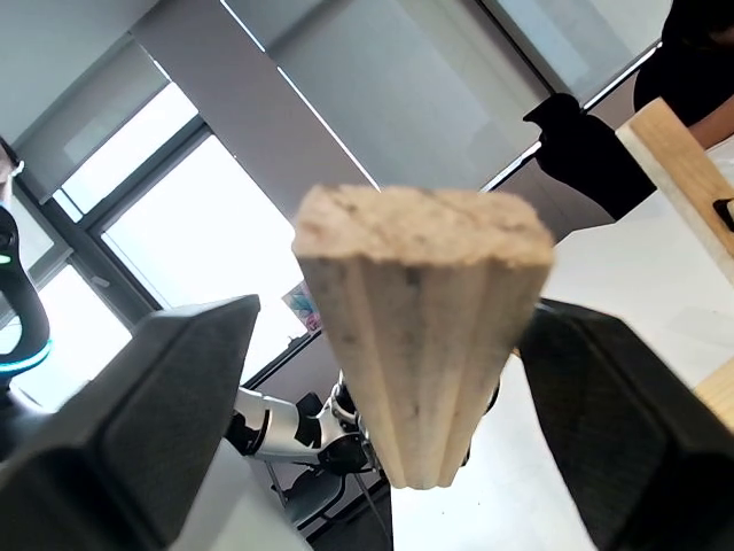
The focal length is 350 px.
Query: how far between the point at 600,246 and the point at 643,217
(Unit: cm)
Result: 9.5 cm
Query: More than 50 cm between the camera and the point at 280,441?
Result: No
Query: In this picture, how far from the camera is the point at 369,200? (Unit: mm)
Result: 73 mm
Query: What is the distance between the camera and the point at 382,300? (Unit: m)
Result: 0.074 m
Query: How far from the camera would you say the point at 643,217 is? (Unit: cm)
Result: 71.9 cm
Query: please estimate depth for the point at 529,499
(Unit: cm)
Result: 34.7 cm
